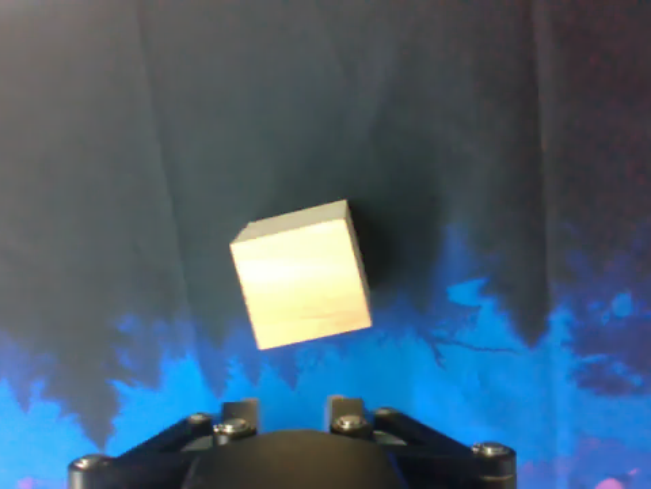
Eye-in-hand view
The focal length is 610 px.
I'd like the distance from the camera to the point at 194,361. 375 mm
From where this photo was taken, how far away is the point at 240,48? 338 mm
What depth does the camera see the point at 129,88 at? 338 mm
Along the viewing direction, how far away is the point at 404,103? 350 mm
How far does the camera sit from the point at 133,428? 382 mm
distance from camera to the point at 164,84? 339 mm
